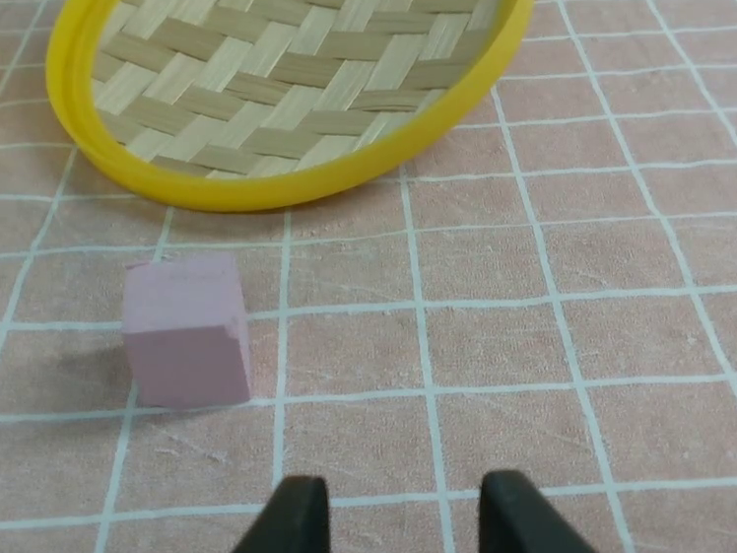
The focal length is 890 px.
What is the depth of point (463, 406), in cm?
28.2
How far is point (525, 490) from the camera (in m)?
0.109
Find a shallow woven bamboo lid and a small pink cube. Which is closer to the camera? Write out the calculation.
Shallow woven bamboo lid: pixel (293, 56), depth ≈ 41.3 cm
Small pink cube: pixel (186, 331), depth ≈ 26.4 cm
Comparison: 26.4 < 41.3
Closer: small pink cube
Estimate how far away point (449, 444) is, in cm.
27.1
